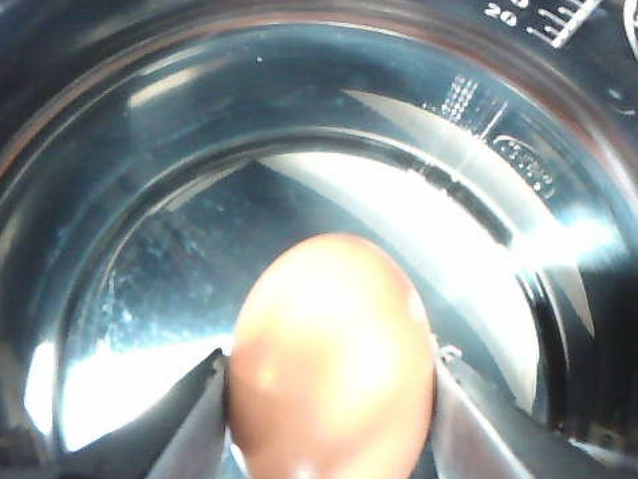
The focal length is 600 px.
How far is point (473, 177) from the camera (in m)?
0.166
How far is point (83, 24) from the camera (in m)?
0.109
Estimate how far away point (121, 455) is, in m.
0.086
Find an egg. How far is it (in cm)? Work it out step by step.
Location: (331, 362)
Edges: (228, 378), (433, 384)
Span in pixels = √((433 − 228)² + (384 − 378)²) = 205 px
True span ≈ 4.0 cm
Depth = focal length × true span / span in pixels = 600 × 4.0 / 205 = 11.7 cm
